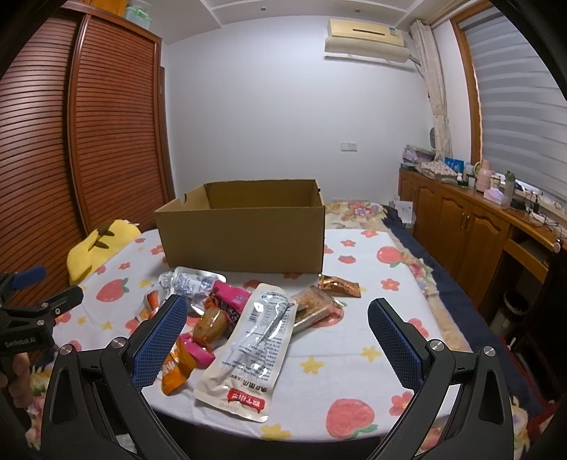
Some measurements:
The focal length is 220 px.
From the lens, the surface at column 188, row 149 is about 215 cm away.
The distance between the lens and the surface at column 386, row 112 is 181 cm.
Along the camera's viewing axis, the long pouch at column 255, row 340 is 21 cm out.
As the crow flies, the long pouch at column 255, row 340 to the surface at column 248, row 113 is 221 cm.
